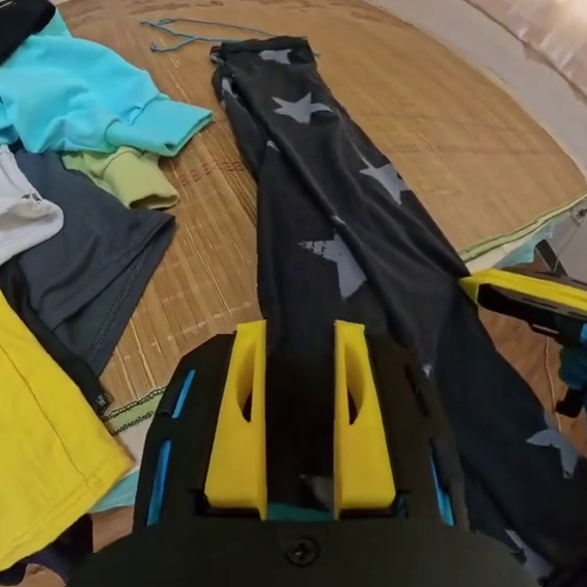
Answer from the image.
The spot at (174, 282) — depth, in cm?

20.4 centimetres

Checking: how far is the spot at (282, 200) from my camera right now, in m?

0.242 metres

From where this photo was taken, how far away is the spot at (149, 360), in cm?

17.5 centimetres

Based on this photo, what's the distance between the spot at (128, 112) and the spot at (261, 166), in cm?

15.9 centimetres

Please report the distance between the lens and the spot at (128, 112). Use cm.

24.8 centimetres

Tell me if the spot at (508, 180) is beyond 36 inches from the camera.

no

